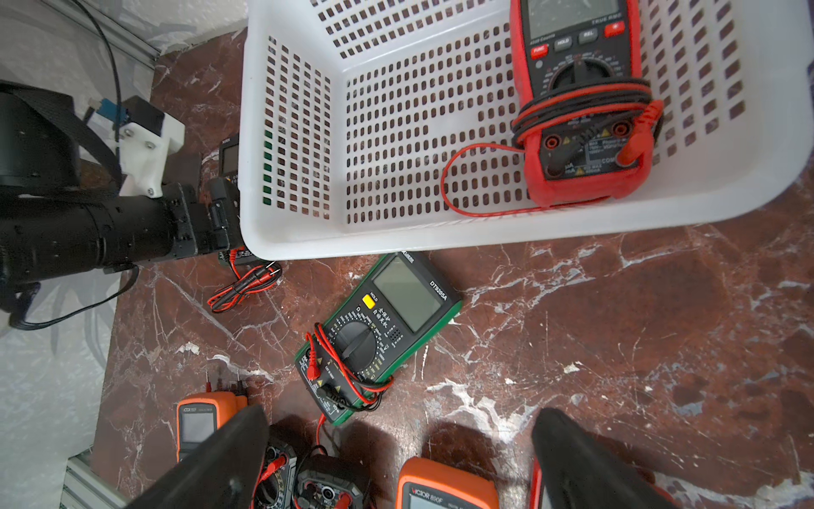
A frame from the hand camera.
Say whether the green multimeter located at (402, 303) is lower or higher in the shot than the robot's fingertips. The green multimeter located at (402, 303) is higher in the shot.
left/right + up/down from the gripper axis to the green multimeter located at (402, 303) To line the gripper up with the green multimeter located at (402, 303) in its own frame, it should move 0.4 centimeters right and 7.0 centimeters down.
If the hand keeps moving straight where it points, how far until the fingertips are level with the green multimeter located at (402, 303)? Along the tool axis, the green multimeter located at (402, 303) sits beyond the tool tip by 16.2 centimeters.
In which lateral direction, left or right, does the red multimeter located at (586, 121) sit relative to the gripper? To reach the red multimeter located at (586, 121), the hand has to go right.
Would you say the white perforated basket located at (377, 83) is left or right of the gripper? To line up with the white perforated basket located at (377, 83), the gripper must shift left.
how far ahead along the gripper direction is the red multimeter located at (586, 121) Projected onto the approach axis, the distance from the fingertips to the red multimeter located at (586, 121) comes to 15.3 centimeters.
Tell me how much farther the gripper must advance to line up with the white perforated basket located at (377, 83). The gripper's remaining advance to be level with the white perforated basket located at (377, 83) is 32.1 centimeters.
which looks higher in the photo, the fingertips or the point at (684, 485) The fingertips are higher in the photo.
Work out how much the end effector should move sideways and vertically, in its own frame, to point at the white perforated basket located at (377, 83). The in-plane displacement from the gripper axis to the white perforated basket located at (377, 83) amounts to 2.6 centimeters left and 10.7 centimeters up.
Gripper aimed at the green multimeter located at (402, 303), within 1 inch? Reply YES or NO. NO
